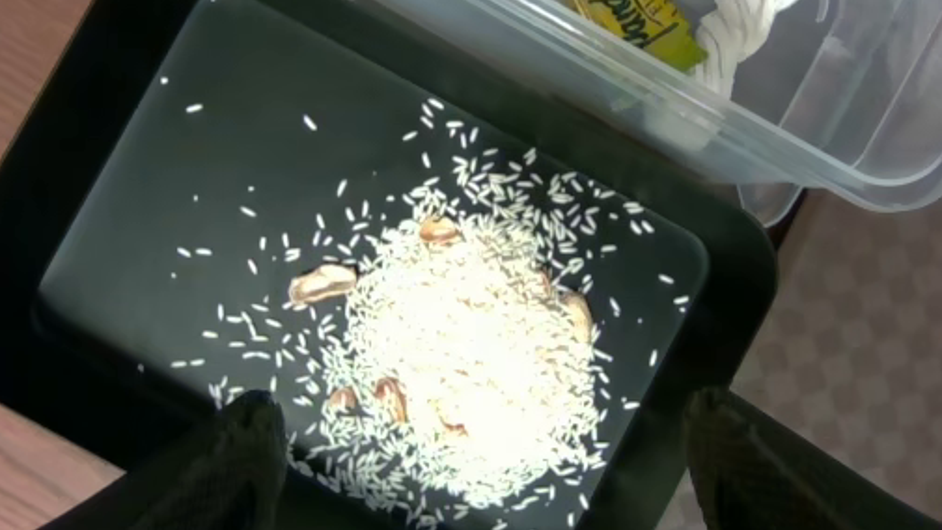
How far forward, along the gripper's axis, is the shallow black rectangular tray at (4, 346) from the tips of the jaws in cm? 11.9
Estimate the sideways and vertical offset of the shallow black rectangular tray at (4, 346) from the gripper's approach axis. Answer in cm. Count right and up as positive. [-19.0, -8.3]
